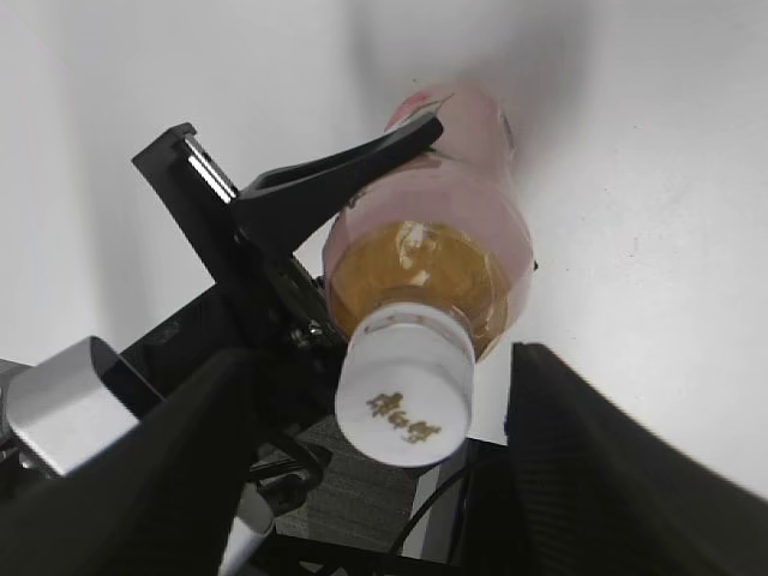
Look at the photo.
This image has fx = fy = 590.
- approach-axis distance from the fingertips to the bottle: 0.059 meters
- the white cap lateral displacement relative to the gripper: Right 0.005 meters
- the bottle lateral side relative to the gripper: Right
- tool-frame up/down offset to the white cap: Down 0.011 meters
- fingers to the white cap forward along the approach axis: 0.012 meters
